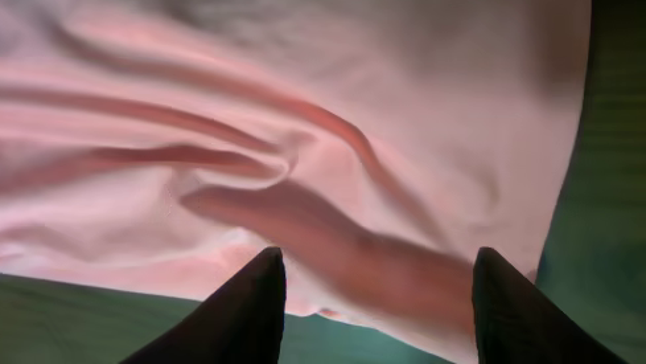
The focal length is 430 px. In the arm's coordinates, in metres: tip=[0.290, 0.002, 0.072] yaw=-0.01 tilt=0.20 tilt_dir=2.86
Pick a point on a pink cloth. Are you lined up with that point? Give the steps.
Pink cloth: pixel (378, 85)
Where the gripper would land: (416, 149)
Gap right in the image ≈ -0.014 m
Gap up in the image ≈ 0.025 m
Image right, in the arm's axes = (cos(yaw), sin(yaw)) = (cos(-0.01), sin(-0.01)) = (1.000, -0.010)
Image up, in the arm's axes = (-sin(yaw), cos(yaw)) = (0.010, 1.000)
Move = gap right × image right + gap up × image up = -0.014 × (1.000, -0.010) + 0.025 × (0.010, 1.000) = (-0.014, 0.025) m
Goal = tip + move = (0.290, 0.002) + (-0.014, 0.025) = (0.276, 0.027) m
Distance to move = √((-0.014)² + 0.025²) = 0.029 m
Lined up (within 0.02 m)? 0.029 ≥ 0.02, so no
